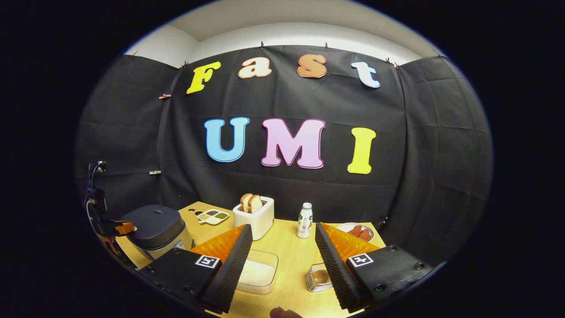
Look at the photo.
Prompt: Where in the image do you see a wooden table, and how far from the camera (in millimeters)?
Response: (288,247), 495 mm

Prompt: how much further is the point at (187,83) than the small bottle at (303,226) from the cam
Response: About 257 mm

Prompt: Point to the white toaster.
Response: (253,216)

